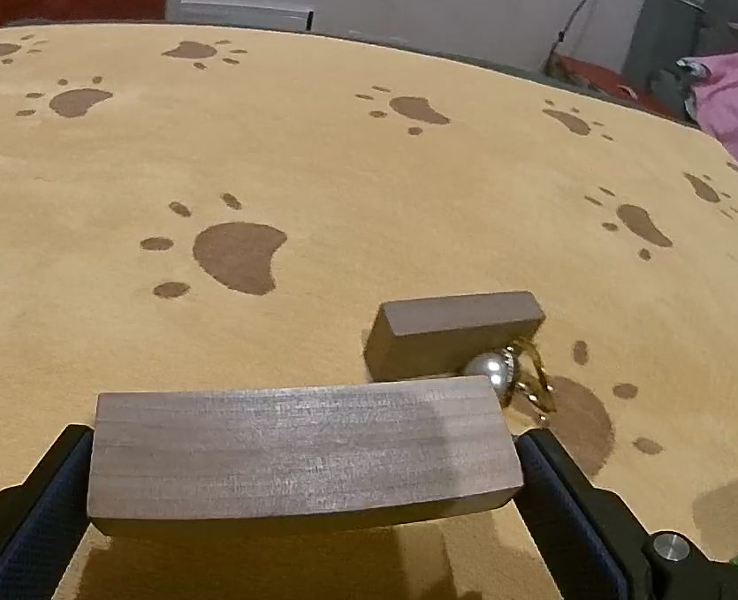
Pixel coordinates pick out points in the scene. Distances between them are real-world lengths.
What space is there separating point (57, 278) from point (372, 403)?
0.458ft

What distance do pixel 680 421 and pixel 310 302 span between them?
0.16 m

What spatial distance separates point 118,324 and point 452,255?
14.5 centimetres

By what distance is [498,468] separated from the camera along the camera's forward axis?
11.0 cm

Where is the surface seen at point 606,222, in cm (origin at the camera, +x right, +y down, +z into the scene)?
(14.3, -4.5, 30.2)

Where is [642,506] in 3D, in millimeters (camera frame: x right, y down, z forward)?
(98, 73, 167)

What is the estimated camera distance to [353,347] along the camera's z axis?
0.19 meters

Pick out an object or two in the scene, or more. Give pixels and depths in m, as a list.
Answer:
- long block (301, 455): 0.106 m

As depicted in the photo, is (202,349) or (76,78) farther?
(76,78)

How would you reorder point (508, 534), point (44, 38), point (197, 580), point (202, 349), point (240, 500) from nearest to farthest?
point (240, 500) < point (197, 580) < point (508, 534) < point (202, 349) < point (44, 38)

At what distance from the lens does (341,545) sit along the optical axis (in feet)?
0.46

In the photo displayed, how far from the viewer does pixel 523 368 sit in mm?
201

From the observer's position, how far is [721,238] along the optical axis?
0.34m

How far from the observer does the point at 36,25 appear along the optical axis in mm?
387

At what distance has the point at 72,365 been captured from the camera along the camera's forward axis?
0.16 m

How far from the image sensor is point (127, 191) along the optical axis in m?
0.23

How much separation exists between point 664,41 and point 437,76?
1.61 meters

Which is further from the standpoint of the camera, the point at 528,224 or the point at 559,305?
the point at 528,224
